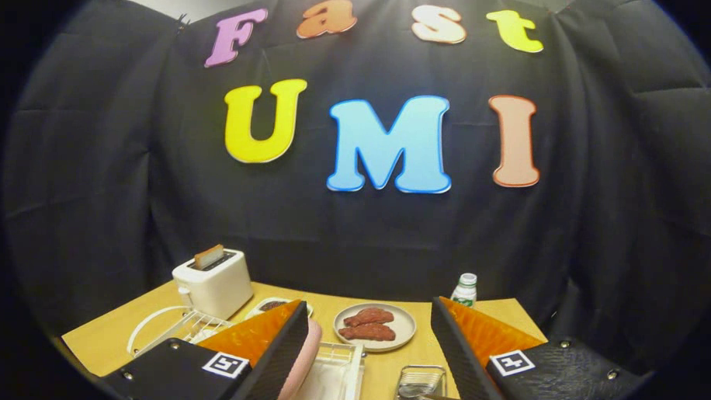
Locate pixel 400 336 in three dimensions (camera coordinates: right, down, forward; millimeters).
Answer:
(100, 364, 505)

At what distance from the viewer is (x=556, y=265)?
64.3 centimetres

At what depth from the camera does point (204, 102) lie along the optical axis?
77.7cm

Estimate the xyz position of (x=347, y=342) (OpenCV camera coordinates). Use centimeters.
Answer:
(-2.4, 35.9, 48.1)

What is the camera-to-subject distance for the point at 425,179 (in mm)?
672

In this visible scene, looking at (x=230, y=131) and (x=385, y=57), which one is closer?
(x=385, y=57)

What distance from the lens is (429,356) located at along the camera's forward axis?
1.429ft

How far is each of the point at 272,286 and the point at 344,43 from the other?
94.1 cm

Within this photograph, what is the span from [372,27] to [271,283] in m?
1.048

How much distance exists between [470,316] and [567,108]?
2.906 feet

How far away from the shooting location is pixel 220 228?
0.816 meters

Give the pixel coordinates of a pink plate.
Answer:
(303,366)

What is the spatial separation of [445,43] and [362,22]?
288mm

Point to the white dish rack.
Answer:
(326, 397)

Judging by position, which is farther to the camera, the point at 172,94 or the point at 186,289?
the point at 172,94

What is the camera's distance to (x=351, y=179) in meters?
0.714

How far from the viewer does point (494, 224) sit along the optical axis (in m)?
0.656

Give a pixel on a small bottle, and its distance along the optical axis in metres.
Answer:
(464, 290), 0.467 metres

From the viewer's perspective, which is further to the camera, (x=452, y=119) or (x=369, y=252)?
(x=369, y=252)

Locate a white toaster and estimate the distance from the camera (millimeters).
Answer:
(213, 283), 512 millimeters

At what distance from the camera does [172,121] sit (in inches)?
31.63

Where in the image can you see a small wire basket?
[419,393]
